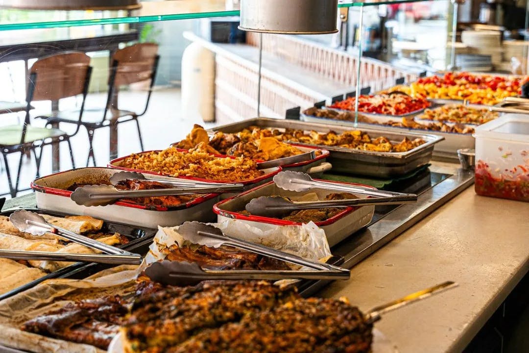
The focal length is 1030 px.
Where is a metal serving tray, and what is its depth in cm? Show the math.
Location: (356, 155)
Endpoints: (213, 128), (428, 160)
Apparent span = sqrt((428 - 213)**2 + (160 - 128)**2) = 217 px
Actual span ~ 44.6 cm
Depth = focal length * actual span / apparent span = 1030 * 44.6 / 217 = 211.7 cm
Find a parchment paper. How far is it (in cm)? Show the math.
Location: (259, 234)
Endpoints: (155, 239), (326, 239)
Apparent span = 326 - 155 = 171 px
Actual span ~ 26.4 cm
Depth = focal length * actual span / apparent span = 1030 * 26.4 / 171 = 159.0 cm
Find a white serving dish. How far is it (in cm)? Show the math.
Location: (118, 210)
Endpoints: (31, 186), (213, 218)
Apparent span = sqrt((213 - 31)**2 + (218 - 186)**2) = 185 px
Actual span ~ 31.2 cm
Depth = focal length * actual span / apparent span = 1030 * 31.2 / 185 = 173.7 cm
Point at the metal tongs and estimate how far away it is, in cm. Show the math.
Location: (223, 239)
Endpoints: (153, 263), (348, 271)
Apparent span = sqrt((348 - 153)**2 + (271 - 263)**2) = 195 px
Actual span ~ 27.4 cm
Depth = focal length * actual span / apparent span = 1030 * 27.4 / 195 = 144.7 cm
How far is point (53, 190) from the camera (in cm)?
174.5
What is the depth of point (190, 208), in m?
1.694
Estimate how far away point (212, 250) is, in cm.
156.6
